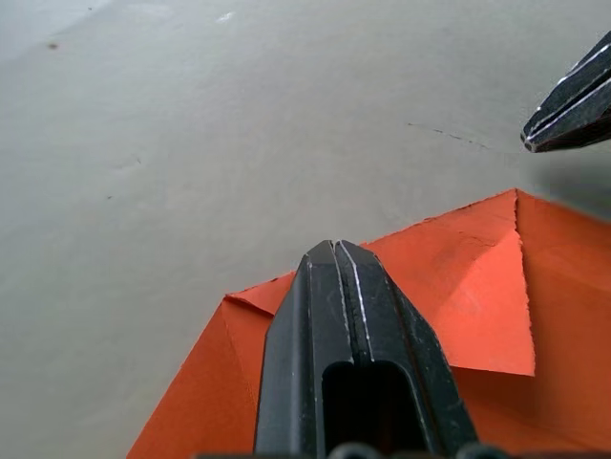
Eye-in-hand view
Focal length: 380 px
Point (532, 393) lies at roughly 3 in from the camera.
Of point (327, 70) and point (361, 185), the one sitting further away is point (327, 70).
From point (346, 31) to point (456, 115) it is 3 in.
